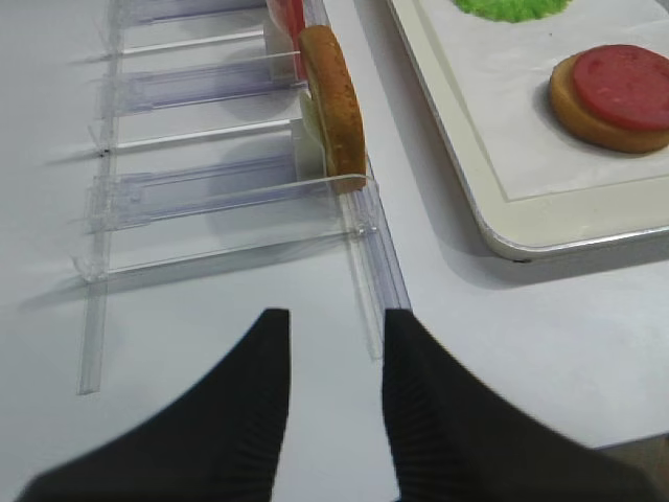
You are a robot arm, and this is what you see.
Operator: Measure how far the surface at x=351, y=420 and the surface at x=378, y=115 are from each other. I need it in centimeters.
Robot: 22.1 centimetres
Operator: Estimate depth: the surface at x=58, y=230. I need it in centimeters.
Robot: 33.4 centimetres
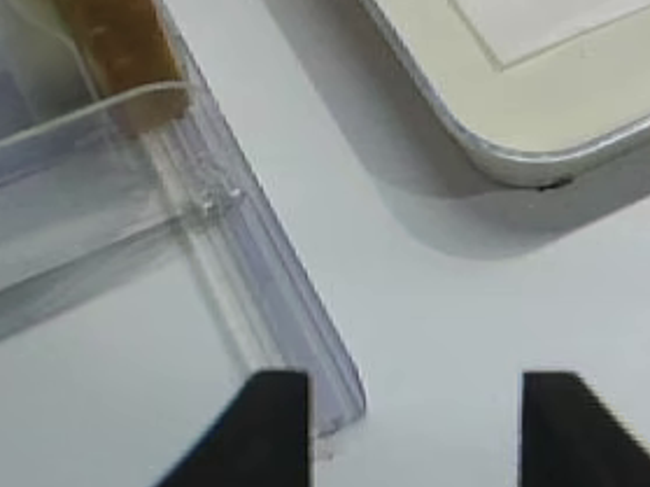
Operator: Measure how far the surface at x=541, y=103 and the surface at x=369, y=238 are from each other. I need it in centimeters.
Robot: 6.9 centimetres
Operator: Estimate depth: the surface at x=541, y=103. I need it in centimeters.
Robot: 33.8 centimetres
